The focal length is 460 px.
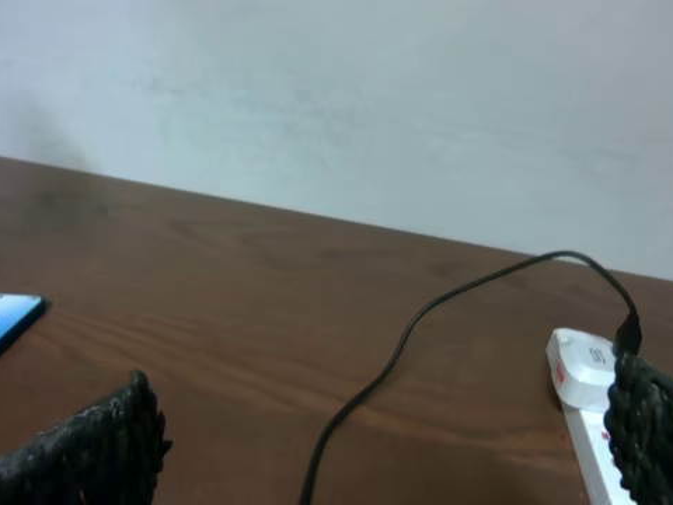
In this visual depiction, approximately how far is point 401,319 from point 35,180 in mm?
573

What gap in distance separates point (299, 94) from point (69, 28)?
1.044 ft

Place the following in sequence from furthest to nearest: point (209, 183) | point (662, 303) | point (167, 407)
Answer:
1. point (209, 183)
2. point (662, 303)
3. point (167, 407)

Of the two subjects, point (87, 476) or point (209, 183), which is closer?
point (87, 476)

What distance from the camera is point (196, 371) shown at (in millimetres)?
368

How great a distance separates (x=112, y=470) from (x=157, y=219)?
56.0cm

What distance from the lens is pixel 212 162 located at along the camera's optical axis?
0.658m

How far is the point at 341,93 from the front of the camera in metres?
0.573

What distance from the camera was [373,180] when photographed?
61.4 centimetres

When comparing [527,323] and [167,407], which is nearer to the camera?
[167,407]

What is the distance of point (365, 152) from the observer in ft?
1.965

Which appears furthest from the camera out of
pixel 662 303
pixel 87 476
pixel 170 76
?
pixel 170 76

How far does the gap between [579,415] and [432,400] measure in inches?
4.33

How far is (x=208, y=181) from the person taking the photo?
2.209 ft

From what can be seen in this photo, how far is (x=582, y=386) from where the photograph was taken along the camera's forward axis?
0.317 meters

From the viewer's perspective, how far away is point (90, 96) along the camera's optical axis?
65.7cm

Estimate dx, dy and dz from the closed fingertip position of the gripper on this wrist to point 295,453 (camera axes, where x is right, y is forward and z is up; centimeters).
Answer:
(-3.4, 21.1, -10.0)

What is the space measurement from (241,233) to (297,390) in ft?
0.919

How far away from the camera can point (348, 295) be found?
18.91 inches

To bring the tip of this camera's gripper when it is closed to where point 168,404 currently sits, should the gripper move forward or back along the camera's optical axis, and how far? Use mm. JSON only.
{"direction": "forward", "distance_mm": 242}

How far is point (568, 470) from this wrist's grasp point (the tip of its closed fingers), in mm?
285

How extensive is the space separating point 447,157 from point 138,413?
544mm

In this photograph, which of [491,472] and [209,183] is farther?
[209,183]

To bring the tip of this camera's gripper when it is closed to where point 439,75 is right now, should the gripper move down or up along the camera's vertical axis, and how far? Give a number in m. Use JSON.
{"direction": "up", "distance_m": 0.248}

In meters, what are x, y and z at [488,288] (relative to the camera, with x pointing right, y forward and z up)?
(0.177, 0.515, -0.041)

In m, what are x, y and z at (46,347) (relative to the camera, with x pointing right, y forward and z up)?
(-0.230, 0.381, -0.076)

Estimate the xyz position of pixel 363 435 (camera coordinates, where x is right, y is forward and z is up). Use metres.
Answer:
(0.020, 0.324, -0.130)
